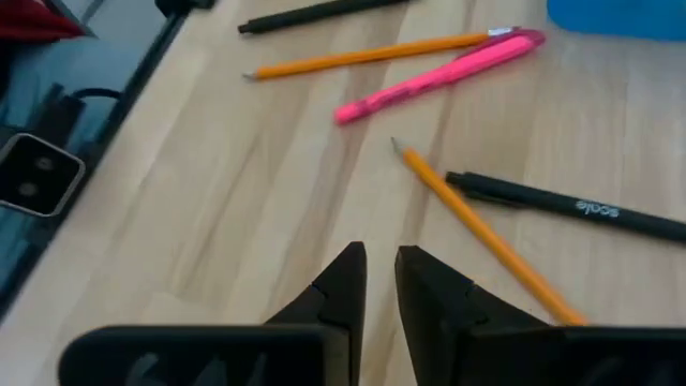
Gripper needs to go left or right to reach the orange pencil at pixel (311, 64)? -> The orange pencil at pixel (311, 64) is positioned to the gripper's left.
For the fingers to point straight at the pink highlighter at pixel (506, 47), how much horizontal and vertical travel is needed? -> The in-plane displacement between the gripper axis and the pink highlighter at pixel (506, 47) amounts to 8.8 cm right and 6.6 cm up.
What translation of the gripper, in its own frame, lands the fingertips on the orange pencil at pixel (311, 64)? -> The hand-frame displacement from the fingertips to the orange pencil at pixel (311, 64) is 3.5 cm left, 5.5 cm up and 16.2 cm forward.
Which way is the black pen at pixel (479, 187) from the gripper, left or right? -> To line up with the black pen at pixel (479, 187), the gripper must shift right.
